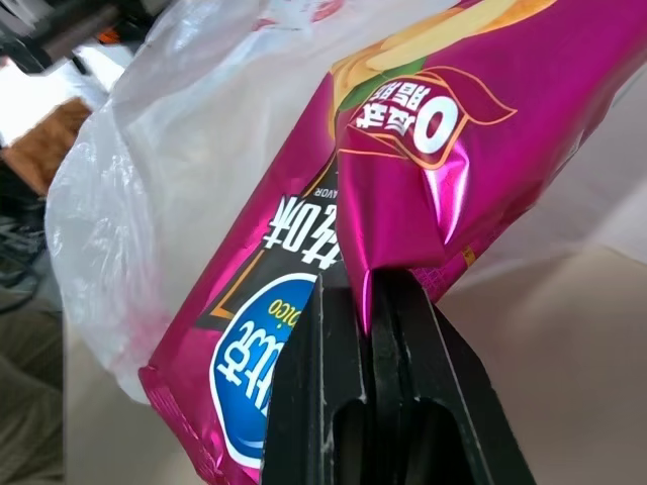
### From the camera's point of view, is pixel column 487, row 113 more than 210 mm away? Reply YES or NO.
NO

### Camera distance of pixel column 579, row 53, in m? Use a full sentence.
In this image, the depth of pixel column 579, row 53 is roughly 0.087 m.

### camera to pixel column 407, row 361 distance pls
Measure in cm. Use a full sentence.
Along the camera's viewing axis, pixel column 407, row 361 is 6.1 cm out.

